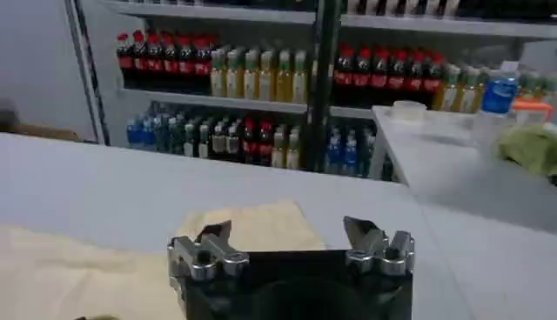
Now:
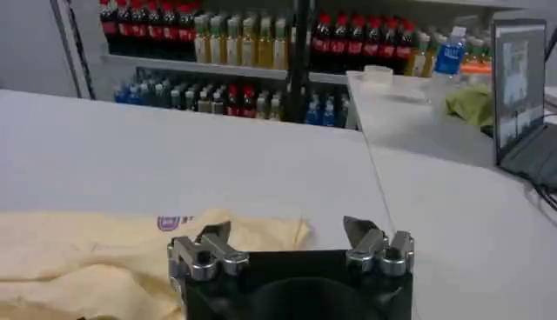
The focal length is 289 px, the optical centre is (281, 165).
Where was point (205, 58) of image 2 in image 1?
[222, 93]
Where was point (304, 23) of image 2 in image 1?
[325, 56]
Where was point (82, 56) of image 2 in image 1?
[96, 91]
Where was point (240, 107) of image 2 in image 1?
[257, 142]
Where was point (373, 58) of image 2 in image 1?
[400, 92]
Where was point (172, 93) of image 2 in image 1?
[186, 127]
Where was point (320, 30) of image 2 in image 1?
[342, 63]
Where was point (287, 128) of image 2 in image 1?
[319, 181]
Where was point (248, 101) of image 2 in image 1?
[265, 136]
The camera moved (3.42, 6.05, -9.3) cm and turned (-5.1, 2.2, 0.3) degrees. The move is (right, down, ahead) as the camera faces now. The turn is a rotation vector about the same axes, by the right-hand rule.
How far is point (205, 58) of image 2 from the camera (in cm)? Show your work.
Same point in image 1: (222, 93)
Lens distortion: small
Without the rotation = (222, 93) rotated by (5.1, -2.2, -0.3) degrees = (208, 65)
Disparity in y = 65 − 58 = 7 px, too small to triangulate
Estimated depth ≈ 132.6 cm
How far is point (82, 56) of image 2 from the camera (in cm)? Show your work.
Same point in image 1: (96, 91)
Lens distortion: small
Without the rotation = (96, 91) rotated by (5.1, -2.2, -0.3) degrees = (74, 62)
Disparity in x = 74 − 82 = -8 px, too small to triangulate
Estimated depth ≈ 127.5 cm
